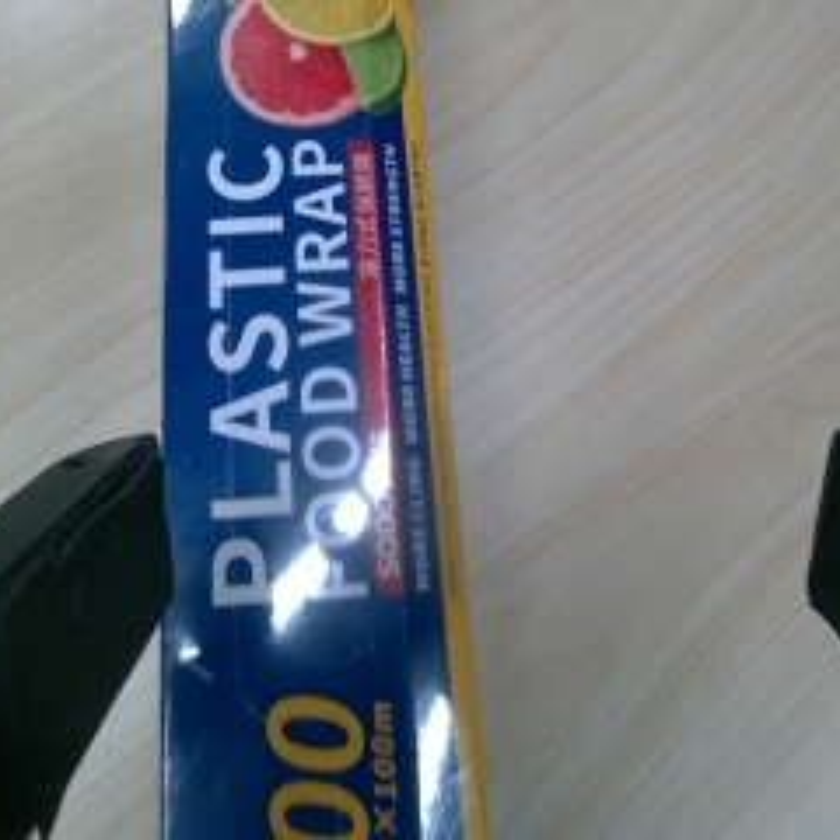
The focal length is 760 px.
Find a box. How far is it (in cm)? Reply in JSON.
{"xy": [320, 708], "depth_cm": 11.6}
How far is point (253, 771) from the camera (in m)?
0.113
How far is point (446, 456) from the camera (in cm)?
13.3
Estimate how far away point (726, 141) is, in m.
0.226
